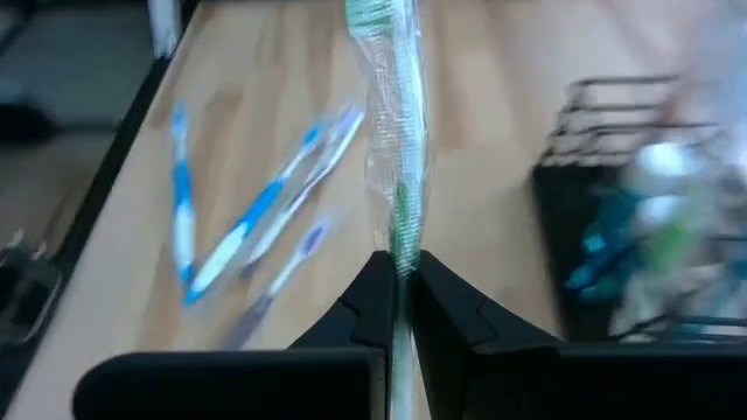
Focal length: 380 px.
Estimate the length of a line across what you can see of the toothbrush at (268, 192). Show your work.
Actual span: about 19.3 cm
Edges: (185, 304), (321, 123)
Span in pixels = sqrt((321 - 185)^2 + (304 - 123)^2) = 226 px
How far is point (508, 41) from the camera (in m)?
0.42
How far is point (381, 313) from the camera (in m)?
0.07
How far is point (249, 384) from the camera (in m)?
0.04
